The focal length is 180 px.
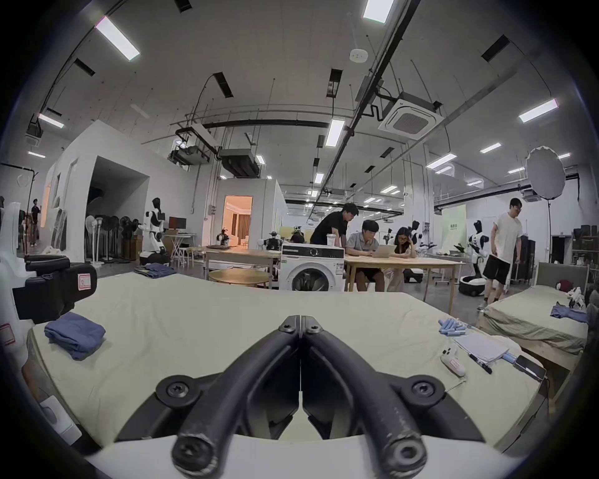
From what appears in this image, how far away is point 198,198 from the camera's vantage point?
5746mm

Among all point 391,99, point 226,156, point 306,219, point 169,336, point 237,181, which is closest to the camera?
point 169,336

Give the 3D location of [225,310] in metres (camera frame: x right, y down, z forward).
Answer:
(-0.328, 0.312, 0.701)

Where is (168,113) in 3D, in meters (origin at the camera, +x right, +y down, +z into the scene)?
(-5.041, -4.858, 4.444)

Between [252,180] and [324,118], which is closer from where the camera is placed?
[324,118]

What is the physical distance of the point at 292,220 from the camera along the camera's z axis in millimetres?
8931

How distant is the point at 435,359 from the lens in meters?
0.355

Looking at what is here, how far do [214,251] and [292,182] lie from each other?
26.518 ft

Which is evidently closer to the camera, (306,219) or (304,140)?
(304,140)

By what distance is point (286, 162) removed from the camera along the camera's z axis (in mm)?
9034

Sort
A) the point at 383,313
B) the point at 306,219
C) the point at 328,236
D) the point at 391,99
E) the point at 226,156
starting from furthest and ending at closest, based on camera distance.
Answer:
the point at 306,219
the point at 226,156
the point at 391,99
the point at 328,236
the point at 383,313

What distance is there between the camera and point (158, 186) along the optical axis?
405.9cm

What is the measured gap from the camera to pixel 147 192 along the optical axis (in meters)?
3.675

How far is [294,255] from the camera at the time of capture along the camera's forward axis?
5.274 ft

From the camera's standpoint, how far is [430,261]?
192.8cm

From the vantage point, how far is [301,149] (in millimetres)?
8067

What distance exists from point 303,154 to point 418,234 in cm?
696.1

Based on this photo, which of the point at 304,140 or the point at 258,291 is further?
the point at 304,140

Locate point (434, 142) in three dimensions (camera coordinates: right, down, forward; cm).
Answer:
(566.2, -406.3, 526.1)

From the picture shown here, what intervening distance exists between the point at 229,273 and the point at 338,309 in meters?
1.600

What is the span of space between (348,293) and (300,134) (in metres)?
7.460

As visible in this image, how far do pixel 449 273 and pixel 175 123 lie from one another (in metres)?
9.197

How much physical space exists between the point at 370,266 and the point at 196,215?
6.176 m
